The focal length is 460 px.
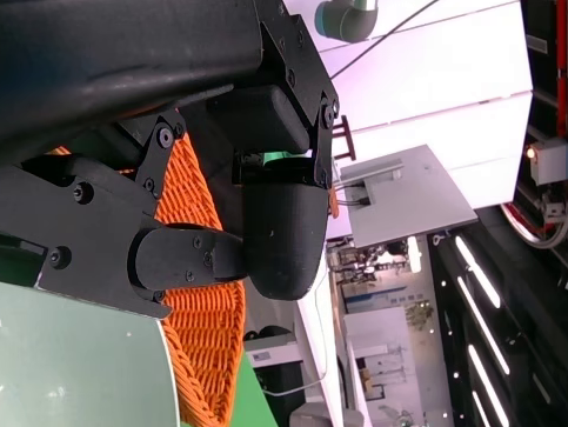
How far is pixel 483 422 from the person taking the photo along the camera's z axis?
219.72 inches

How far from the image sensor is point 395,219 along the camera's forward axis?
140.5 centimetres

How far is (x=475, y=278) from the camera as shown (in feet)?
16.79

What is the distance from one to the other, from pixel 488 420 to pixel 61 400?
6.34 meters

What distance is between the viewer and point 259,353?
4.225 feet

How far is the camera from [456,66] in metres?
1.99

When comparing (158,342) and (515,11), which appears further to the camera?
(515,11)

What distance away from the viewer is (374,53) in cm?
200.5

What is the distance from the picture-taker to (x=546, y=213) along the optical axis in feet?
14.41

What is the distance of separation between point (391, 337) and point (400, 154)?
4.06 m

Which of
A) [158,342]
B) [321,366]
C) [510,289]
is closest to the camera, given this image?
[158,342]

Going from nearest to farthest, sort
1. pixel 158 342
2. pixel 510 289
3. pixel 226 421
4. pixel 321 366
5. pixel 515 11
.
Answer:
pixel 158 342 < pixel 226 421 < pixel 321 366 < pixel 515 11 < pixel 510 289

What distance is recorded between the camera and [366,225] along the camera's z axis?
1.44 meters

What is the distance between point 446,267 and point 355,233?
4.00 metres

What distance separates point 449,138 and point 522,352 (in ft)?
13.92

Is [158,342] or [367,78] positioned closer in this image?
[158,342]

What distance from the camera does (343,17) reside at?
1451mm

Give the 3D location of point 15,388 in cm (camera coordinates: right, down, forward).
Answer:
(-16.0, 10.5, 27.2)

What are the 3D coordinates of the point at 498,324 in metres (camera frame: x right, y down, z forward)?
(2.406, 1.242, 5.255)

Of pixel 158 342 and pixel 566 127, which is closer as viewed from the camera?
pixel 158 342

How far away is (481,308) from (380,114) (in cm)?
389.3

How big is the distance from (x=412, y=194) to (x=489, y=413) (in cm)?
517.2

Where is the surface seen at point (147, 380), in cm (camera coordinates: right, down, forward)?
(-8.6, 10.5, 28.9)
